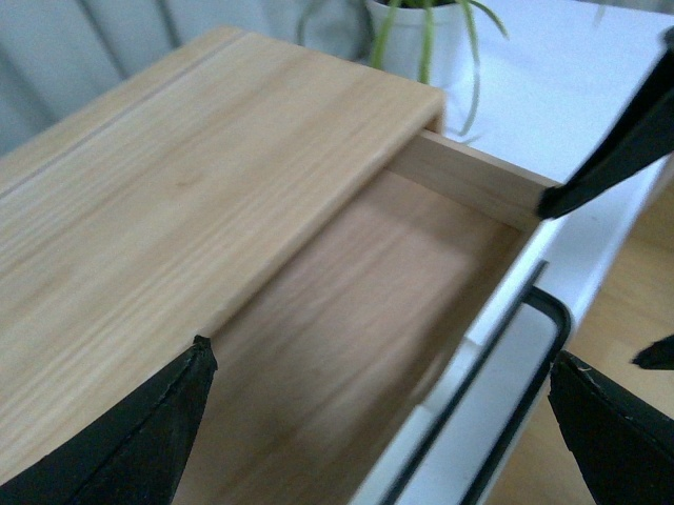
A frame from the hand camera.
What is the distance between the camera and pixel column 61, row 284? [cm] Round it.
Answer:
about 24 centimetres
Which is at a greater distance from the camera, pixel column 344, row 98 or pixel column 177, row 283?
Answer:
pixel column 344, row 98
What's the camera depth reading for pixel column 502, row 315? [cm] Round it.
Answer:
about 22 centimetres
Would you say pixel column 375, row 321 lies more than 40 centimetres from where the camera is? Reply YES or NO.
Answer:
NO
Is pixel column 603, row 169 more in the foreground than pixel column 192, row 379? Reply YES or NO.
Answer:
NO
